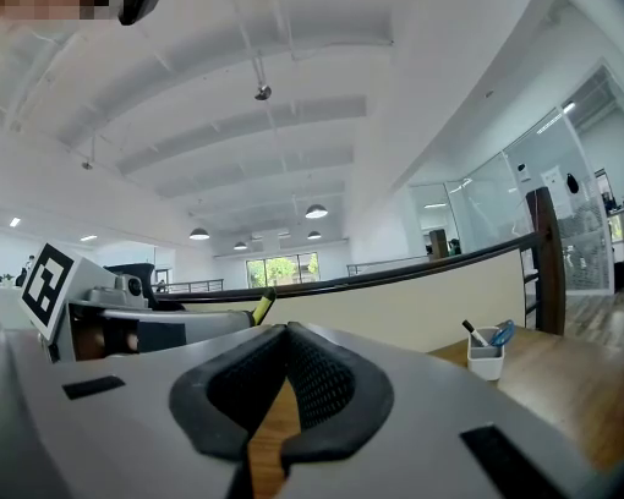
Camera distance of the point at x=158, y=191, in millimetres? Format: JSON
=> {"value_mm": 3743}
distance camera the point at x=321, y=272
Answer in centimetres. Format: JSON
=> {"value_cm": 597.8}
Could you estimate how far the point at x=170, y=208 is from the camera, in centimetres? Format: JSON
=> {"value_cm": 445.5}
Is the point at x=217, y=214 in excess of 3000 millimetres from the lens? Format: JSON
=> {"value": true}
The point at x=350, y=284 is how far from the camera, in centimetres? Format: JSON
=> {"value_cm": 65.3}
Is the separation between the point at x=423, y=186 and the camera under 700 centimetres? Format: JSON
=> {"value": true}
